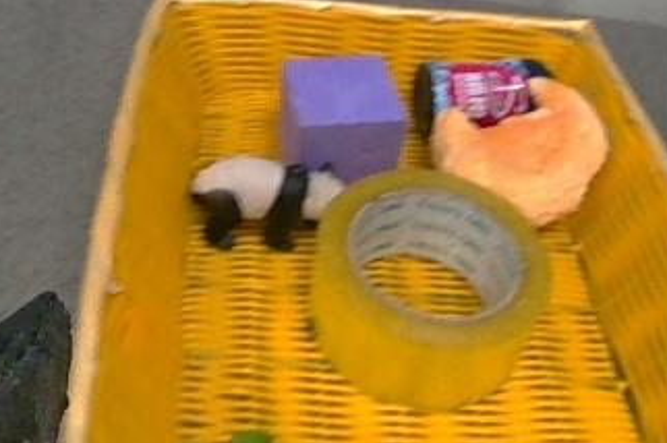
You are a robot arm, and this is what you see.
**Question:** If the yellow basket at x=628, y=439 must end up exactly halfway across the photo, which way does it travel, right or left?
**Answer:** left

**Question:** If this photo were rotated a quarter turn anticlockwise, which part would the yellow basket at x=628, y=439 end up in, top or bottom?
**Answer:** top

